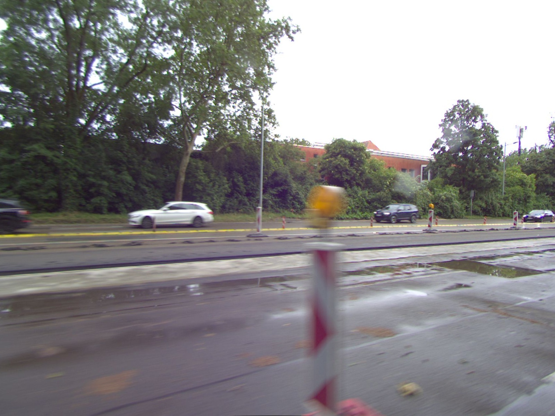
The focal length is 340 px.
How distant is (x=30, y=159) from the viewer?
2123 cm

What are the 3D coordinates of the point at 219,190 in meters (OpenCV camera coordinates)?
(-4.39, -1.28, 25.81)

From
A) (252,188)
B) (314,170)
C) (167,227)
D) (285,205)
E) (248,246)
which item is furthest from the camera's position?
(314,170)

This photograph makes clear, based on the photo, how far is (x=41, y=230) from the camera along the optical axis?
47.8 ft

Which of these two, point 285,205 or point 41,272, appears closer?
point 41,272

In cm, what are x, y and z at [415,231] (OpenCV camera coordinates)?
(731, 117, 1820)

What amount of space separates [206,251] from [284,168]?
20954 mm

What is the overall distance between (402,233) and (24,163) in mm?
22320

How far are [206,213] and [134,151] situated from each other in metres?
7.71

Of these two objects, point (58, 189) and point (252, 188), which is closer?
point (58, 189)

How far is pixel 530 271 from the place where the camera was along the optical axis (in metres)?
8.43

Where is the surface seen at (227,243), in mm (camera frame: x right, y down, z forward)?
(-1615, 1112, 10942)

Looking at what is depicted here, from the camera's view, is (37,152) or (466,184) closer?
(37,152)

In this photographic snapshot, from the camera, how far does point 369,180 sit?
127 feet

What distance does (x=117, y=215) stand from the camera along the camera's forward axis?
20.7 meters

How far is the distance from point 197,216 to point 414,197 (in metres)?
25.3

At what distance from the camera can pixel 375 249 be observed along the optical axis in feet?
38.3

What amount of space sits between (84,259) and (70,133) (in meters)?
15.9

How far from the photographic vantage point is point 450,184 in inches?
1651

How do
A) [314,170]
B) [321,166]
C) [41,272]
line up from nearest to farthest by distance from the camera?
[41,272] → [314,170] → [321,166]

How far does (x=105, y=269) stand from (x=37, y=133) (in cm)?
1789

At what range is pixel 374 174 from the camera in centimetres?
3706

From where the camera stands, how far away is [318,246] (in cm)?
216
